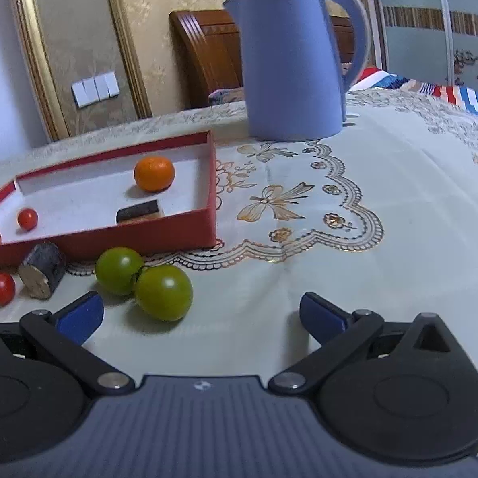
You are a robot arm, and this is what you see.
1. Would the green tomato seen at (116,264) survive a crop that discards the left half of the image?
No.
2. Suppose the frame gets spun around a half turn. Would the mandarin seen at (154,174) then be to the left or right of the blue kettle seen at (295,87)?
Right.
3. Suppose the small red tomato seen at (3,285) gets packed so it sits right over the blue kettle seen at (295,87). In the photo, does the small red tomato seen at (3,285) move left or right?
Right.
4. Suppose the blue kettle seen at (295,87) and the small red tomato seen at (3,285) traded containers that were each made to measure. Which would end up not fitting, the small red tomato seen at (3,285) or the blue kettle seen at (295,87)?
The blue kettle.
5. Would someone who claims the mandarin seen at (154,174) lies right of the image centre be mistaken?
Yes.
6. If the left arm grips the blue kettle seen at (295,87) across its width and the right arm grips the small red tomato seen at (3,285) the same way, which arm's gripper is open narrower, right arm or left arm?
Right arm.
